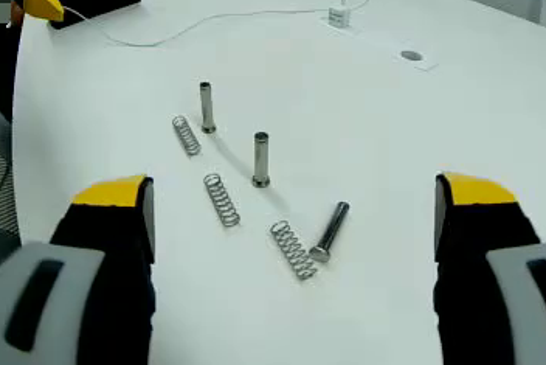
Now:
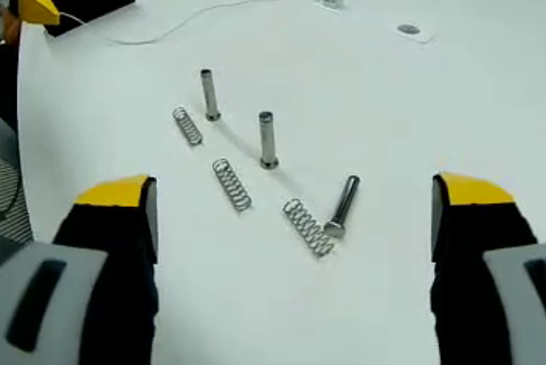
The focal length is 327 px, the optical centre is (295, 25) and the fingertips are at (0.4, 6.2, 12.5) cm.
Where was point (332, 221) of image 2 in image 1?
[318, 246]
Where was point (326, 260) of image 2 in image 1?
[309, 283]
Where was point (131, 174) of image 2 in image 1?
[128, 175]
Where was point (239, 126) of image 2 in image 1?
[233, 142]
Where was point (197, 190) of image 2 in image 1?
[189, 202]
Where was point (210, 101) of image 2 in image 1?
[206, 114]
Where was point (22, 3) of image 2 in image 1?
out of view
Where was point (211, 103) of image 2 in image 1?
[208, 116]
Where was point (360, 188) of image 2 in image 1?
[349, 215]
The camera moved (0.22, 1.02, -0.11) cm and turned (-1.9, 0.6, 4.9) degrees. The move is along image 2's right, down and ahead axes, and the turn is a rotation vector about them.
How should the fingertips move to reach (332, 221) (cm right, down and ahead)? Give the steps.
Same point in image 1: (318, 246)
Lens distortion: too large to triangulate
Depth ≈ 21.2 cm
Right of the camera ≈ 2.8 cm
Down from the camera ≈ 14.6 cm
Offset = (right, down, depth) - fingertips = (2.8, 14.6, 21.2) - (0.4, 6.2, 12.5) = (2.4, 8.4, 8.7) cm
If I closed now, would that point be between the fingertips? no
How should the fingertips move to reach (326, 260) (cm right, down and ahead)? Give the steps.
Same point in image 1: (309, 283)
Lens distortion: too large to triangulate
Depth ≈ 18.7 cm
Right of the camera ≈ 2.2 cm
Down from the camera ≈ 16.6 cm
Offset = (right, down, depth) - fingertips = (2.2, 16.6, 18.7) - (0.4, 6.2, 12.5) = (1.8, 10.4, 6.2) cm
If I closed now, would that point be between the fingertips? no
